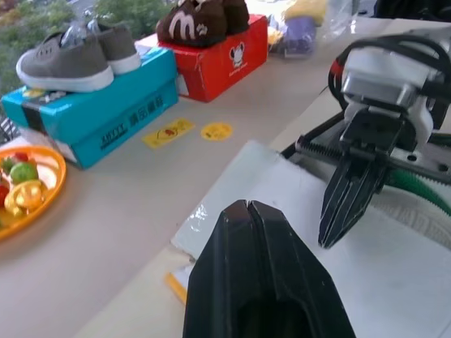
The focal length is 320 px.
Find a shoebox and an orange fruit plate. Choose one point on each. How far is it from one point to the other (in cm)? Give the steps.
Shoebox: at (83, 125), depth ≈ 41.8 cm
Orange fruit plate: at (51, 165), depth ≈ 43.5 cm
Gap in the image plane ≈ 7.4 cm
Depth gap = 43.5 − 41.8 = 1.7 cm
Total distance = √(gap in the image plane² + depth gap²) = √(7.4² + 1.7²) = 7.6 cm
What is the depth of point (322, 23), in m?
0.576
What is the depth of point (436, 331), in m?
0.196
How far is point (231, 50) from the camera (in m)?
0.517
